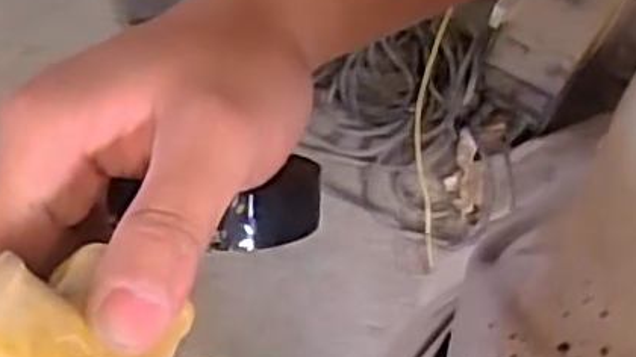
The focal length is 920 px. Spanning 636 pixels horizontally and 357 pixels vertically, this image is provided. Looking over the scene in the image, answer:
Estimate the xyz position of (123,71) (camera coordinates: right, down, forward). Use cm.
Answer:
(-5.4, -2.9, 25.5)

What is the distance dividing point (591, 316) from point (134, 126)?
16.4 cm

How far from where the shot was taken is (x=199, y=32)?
262 millimetres

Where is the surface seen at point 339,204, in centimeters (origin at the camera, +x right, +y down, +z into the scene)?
(4.0, 5.1, 174.9)

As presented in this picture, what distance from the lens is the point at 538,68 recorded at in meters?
1.72

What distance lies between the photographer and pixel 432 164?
1.81m

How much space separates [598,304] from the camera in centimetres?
30.4

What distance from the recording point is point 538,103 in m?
1.77

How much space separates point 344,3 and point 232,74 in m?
0.08

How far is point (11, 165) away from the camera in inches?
9.69

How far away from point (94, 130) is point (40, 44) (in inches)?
73.28

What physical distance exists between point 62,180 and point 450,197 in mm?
1556

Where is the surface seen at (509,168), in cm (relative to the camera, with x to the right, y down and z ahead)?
(35.8, -1.6, 177.4)

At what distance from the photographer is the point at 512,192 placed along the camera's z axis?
174.5 centimetres

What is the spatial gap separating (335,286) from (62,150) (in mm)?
1441

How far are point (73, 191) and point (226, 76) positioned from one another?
53 mm

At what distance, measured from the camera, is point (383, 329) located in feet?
5.39

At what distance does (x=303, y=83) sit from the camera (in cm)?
27.4
